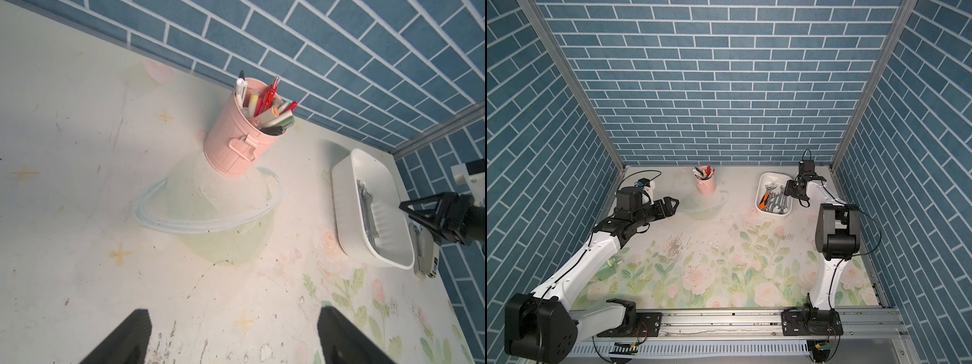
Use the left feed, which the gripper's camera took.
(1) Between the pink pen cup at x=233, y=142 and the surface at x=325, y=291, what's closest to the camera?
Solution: the pink pen cup at x=233, y=142
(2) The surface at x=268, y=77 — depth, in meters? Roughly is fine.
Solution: 0.47 meters
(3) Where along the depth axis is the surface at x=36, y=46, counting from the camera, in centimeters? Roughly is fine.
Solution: 29 centimeters
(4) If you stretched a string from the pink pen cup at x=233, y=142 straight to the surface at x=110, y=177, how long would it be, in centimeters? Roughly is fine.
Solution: 17 centimeters
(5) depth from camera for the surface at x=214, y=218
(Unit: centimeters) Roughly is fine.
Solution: 32 centimeters
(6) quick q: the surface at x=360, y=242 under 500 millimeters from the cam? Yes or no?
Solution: yes
